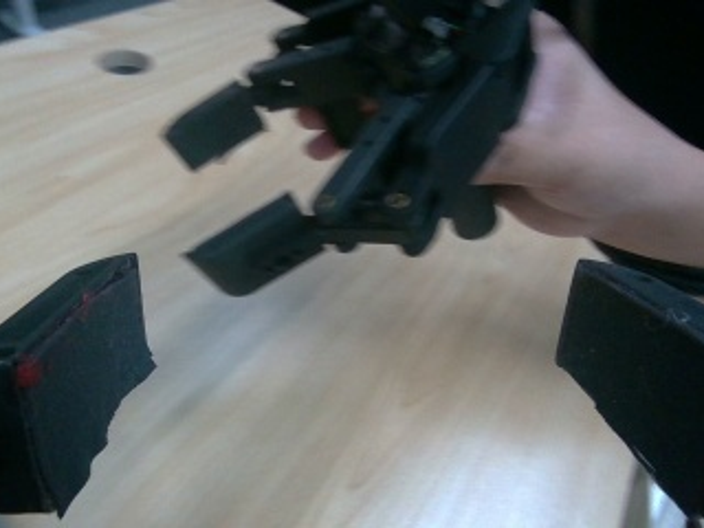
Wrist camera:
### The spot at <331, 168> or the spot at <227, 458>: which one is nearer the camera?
Pretty sure it's the spot at <227, 458>.

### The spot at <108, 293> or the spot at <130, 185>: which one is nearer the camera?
Pretty sure it's the spot at <108, 293>.

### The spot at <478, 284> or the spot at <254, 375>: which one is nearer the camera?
Pretty sure it's the spot at <254, 375>.

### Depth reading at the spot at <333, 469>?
Estimated at 24.5 cm.

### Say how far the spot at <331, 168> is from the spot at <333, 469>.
Around 24.9 cm.

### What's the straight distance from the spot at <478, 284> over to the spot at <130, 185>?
Roughly 26.7 cm in a straight line.

